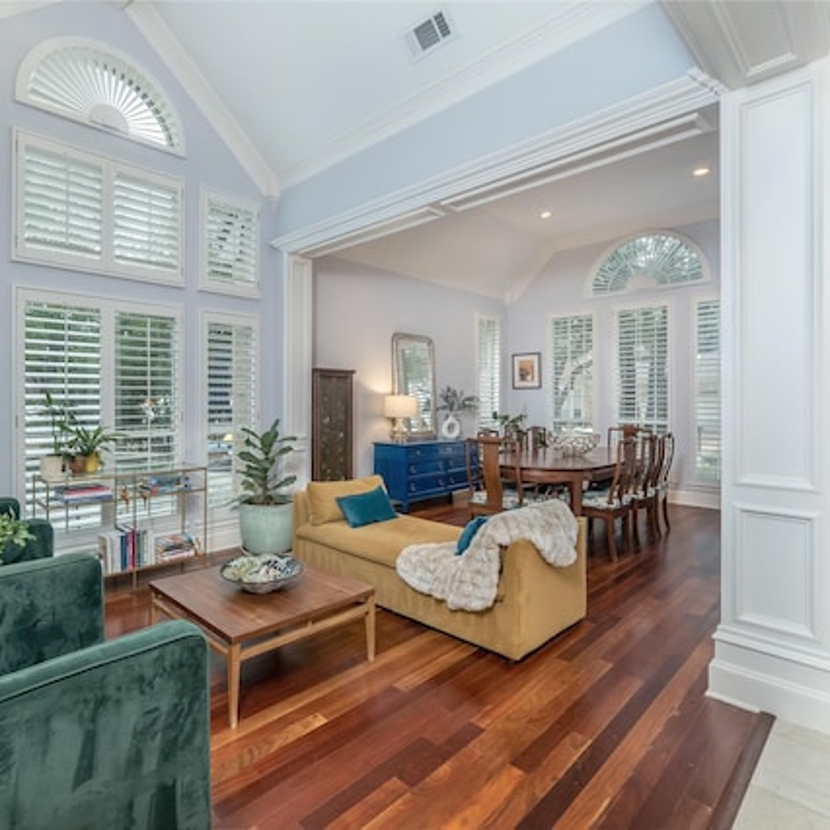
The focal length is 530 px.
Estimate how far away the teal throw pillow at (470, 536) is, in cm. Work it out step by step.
Edges: (481, 515), (455, 554)
Actual size ~ 25.5 cm
Size in the image = sqrt((481 - 455)**2 + (554 - 515)**2) = 47 px
Distance from the camera = focal length * actual size / size in the image = 530 * 25.5 / 47 = 287.6 cm
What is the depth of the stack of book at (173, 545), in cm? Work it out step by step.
Edges: (154, 549), (195, 542)
Actual size ~ 33.7 cm
Size in the image = sqrt((195 - 154)**2 + (549 - 542)**2) = 42 px
Distance from the camera = focal length * actual size / size in the image = 530 * 33.7 / 42 = 425.3 cm
